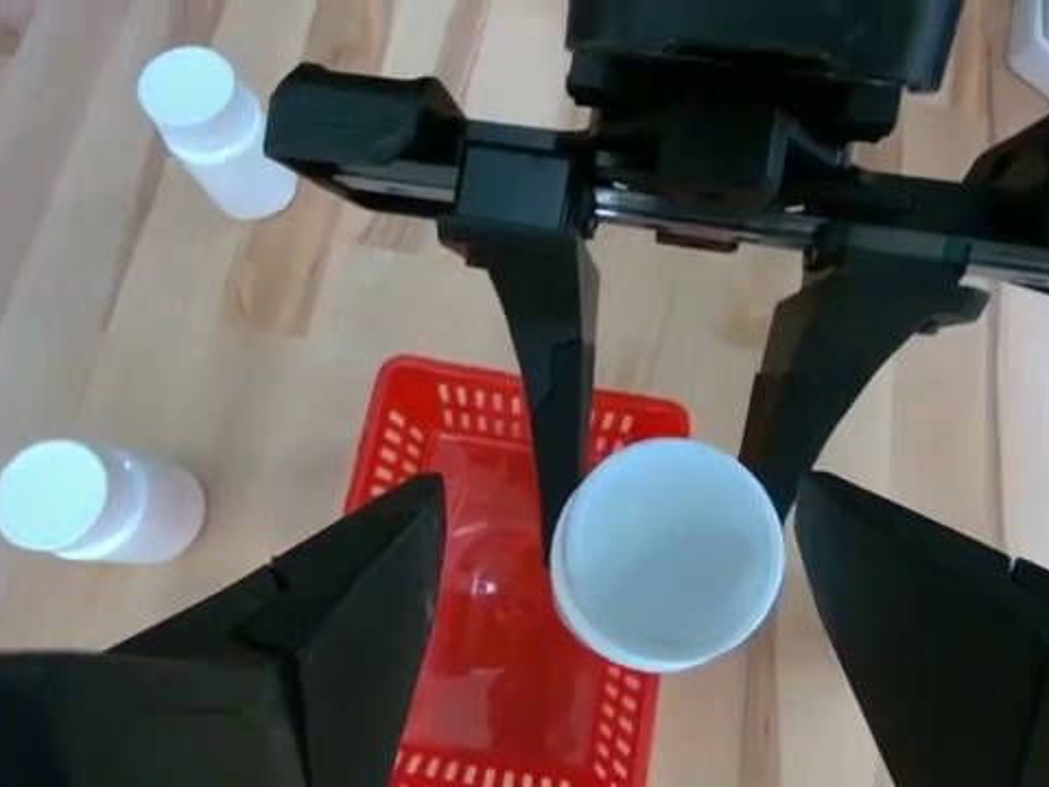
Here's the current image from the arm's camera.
Give me the width of the bottle at <204, 108>, please.
(a) 3.9 centimeters
(b) 7.5 centimeters
(c) 14.5 centimeters
=> a
distance camera the bottle at <204, 108>
(a) 26.6 centimeters
(b) 55.3 centimeters
=> a
How far is the basket at <527, 711> to the bottle at <204, 108>?
(a) 26.1 centimeters
(b) 7.0 centimeters
(c) 3.6 centimeters
(d) 13.6 centimeters
=> a
